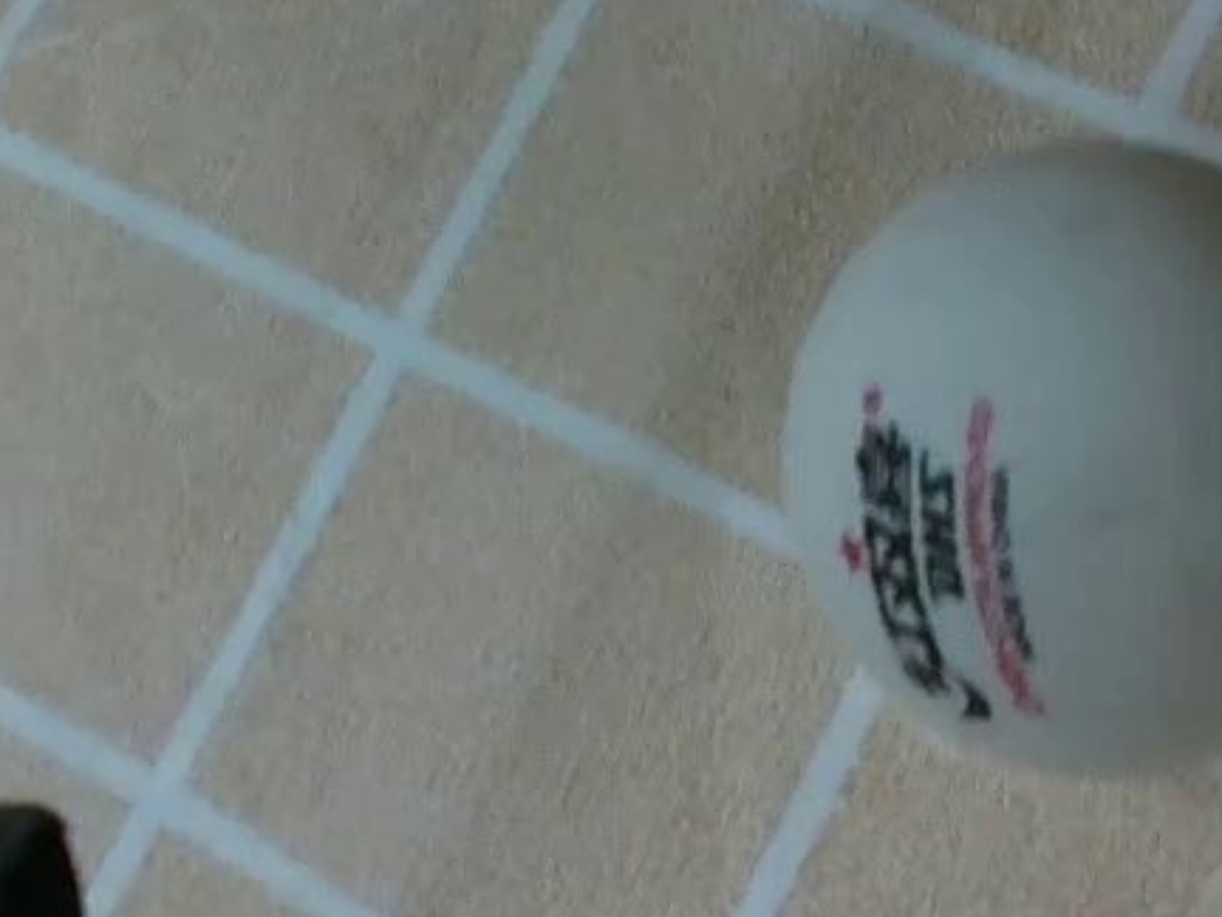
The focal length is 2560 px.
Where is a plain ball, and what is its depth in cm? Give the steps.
Position in the image: (1101, 434)
Edges: (1100, 145), (1100, 771)
Span in the image = 771 - 145 = 626 px
Real span ≈ 3.9 cm
Distance from the camera = focal length × real span / span in the image = 2560 × 3.9 / 626 = 15.9 cm
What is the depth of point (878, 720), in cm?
18.5
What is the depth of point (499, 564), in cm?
19.7
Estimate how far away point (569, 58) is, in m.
0.209
